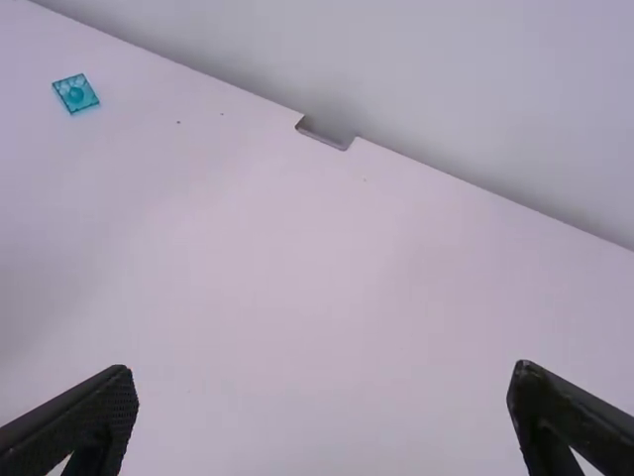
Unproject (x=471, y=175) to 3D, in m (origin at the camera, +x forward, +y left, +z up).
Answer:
(0.434, -0.171, 0.076)

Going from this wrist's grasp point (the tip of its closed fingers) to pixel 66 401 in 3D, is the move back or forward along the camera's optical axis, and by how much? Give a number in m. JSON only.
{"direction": "back", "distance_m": 0.021}

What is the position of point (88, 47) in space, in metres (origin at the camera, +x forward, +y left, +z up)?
(0.481, 0.287, 0.245)

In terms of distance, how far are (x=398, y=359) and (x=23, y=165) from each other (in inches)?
15.11

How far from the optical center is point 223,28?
44.6cm

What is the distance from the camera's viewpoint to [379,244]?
1.169ft

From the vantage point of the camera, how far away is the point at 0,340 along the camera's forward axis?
273mm

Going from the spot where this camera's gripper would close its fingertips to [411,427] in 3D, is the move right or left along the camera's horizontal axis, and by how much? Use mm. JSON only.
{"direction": "right", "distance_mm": 64}

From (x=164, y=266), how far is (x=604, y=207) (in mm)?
427

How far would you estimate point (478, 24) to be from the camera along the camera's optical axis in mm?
328

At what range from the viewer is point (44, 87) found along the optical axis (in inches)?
16.89

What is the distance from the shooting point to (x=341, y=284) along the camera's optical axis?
32.9 cm

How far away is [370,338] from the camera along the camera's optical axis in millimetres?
304

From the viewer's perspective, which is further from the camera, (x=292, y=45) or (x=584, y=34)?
(x=292, y=45)

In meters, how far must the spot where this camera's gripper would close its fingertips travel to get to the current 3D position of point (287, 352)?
0.202

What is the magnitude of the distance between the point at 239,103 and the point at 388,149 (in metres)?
0.183

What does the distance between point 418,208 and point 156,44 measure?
0.408 meters

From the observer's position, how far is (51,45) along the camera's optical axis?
0.474 meters

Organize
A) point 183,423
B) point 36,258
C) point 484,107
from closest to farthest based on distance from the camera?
point 183,423 → point 36,258 → point 484,107

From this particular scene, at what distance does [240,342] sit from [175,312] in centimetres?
5.6

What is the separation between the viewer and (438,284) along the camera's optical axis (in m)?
0.338

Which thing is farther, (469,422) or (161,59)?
(161,59)

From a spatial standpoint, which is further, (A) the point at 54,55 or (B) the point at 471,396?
(A) the point at 54,55

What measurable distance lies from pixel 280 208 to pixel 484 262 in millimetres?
196

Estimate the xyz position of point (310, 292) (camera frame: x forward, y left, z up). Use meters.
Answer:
(0.321, 0.006, -0.041)

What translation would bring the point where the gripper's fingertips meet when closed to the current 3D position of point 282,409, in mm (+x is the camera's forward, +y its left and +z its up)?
(173, 25, -80)

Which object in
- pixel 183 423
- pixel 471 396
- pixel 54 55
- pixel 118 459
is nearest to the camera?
pixel 118 459
